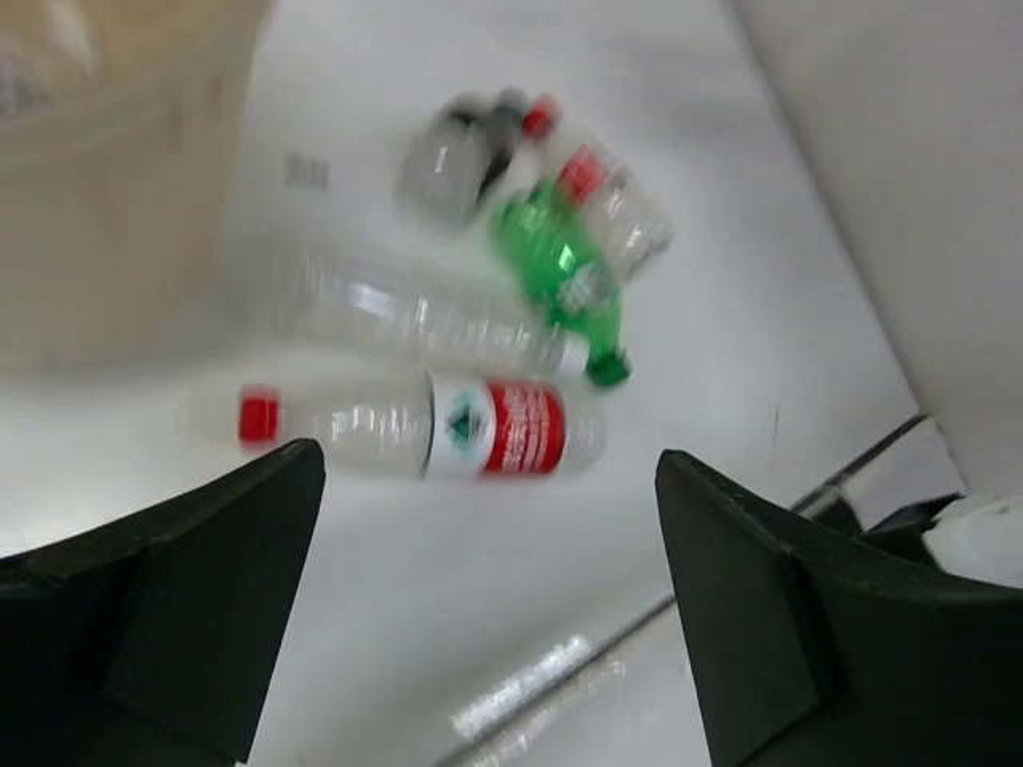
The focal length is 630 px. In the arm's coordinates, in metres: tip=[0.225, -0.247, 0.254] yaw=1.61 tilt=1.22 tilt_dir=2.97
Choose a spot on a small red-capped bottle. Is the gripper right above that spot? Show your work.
Small red-capped bottle: pixel (617, 202)
Spot straight below the gripper: (285, 521)
Gap right in the image: about 0.208 m
Gap up in the image: about 0.244 m
Image right, in the arm's axes = (cos(yaw), sin(yaw)) = (cos(1.61), sin(1.61)) = (-0.039, 0.999)
Image up, in the arm's axes = (-sin(yaw), cos(yaw)) = (-0.999, -0.039)
Move = gap right * image right + gap up * image up = 0.208 * (-0.039, 0.999) + 0.244 * (-0.999, -0.039) = (-0.252, 0.198) m
New position = tip + move = (0.225, -0.247) + (-0.252, 0.198) = (-0.027, -0.049) m
Distance to move = sqrt((-0.252)^2 + 0.198^2) = 0.320 m
Lined up (within 0.02 m)? 0.320 >= 0.02, so no
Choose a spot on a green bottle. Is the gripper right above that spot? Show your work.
Green bottle: pixel (560, 274)
Spot straight below the gripper: (285, 521)
Gap right in the image: about 0.158 m
Gap up in the image: about 0.173 m
Image right, in the arm's axes = (cos(yaw), sin(yaw)) = (cos(1.61), sin(1.61)) = (-0.039, 0.999)
Image up, in the arm's axes = (-sin(yaw), cos(yaw)) = (-0.999, -0.039)
Move = gap right * image right + gap up * image up = 0.158 * (-0.039, 0.999) + 0.173 * (-0.999, -0.039) = (-0.179, 0.151) m
New position = tip + move = (0.225, -0.247) + (-0.179, 0.151) = (0.046, -0.096) m
Distance to move = sqrt((-0.179)^2 + 0.151^2) = 0.234 m
Lined up (within 0.02 m)? 0.234 >= 0.02, so no
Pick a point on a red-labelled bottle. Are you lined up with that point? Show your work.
Red-labelled bottle: pixel (464, 429)
Spot straight below the gripper: (285, 521)
Gap right in the image: about 0.082 m
Gap up in the image: about 0.052 m
Image right, in the arm's axes = (cos(yaw), sin(yaw)) = (cos(1.61), sin(1.61)) = (-0.039, 0.999)
Image up, in the arm's axes = (-sin(yaw), cos(yaw)) = (-0.999, -0.039)
Move = gap right * image right + gap up * image up = 0.082 * (-0.039, 0.999) + 0.052 * (-0.999, -0.039) = (-0.055, 0.080) m
New position = tip + move = (0.225, -0.247) + (-0.055, 0.080) = (0.170, -0.167) m
Distance to move = sqrt((-0.055)^2 + 0.080^2) = 0.097 m
Lined up (within 0.02 m)? 0.097 >= 0.02, so no
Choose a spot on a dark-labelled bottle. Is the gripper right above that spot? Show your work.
Dark-labelled bottle: pixel (457, 160)
Spot straight below the gripper: (285, 521)
Gap right in the image: about 0.077 m
Gap up in the image: about 0.237 m
Image right, in the arm's axes = (cos(yaw), sin(yaw)) = (cos(1.61), sin(1.61)) = (-0.039, 0.999)
Image up, in the arm's axes = (-sin(yaw), cos(yaw)) = (-0.999, -0.039)
Move = gap right * image right + gap up * image up = 0.077 * (-0.039, 0.999) + 0.237 * (-0.999, -0.039) = (-0.240, 0.068) m
New position = tip + move = (0.225, -0.247) + (-0.240, 0.068) = (-0.015, -0.179) m
Distance to move = sqrt((-0.240)^2 + 0.068^2) = 0.249 m
Lined up (within 0.02 m)? 0.249 >= 0.02, so no
